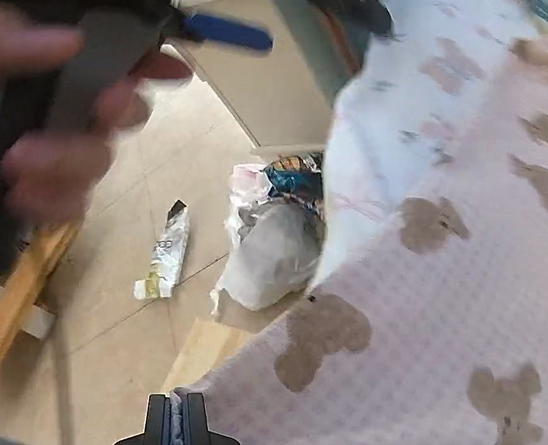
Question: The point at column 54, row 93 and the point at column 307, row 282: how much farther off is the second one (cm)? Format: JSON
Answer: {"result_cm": 70.1}

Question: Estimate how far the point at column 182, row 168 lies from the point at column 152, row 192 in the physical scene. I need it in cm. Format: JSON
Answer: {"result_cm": 13.8}

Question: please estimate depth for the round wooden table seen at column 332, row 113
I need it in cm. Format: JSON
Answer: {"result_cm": null}

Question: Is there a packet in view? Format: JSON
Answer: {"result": true}

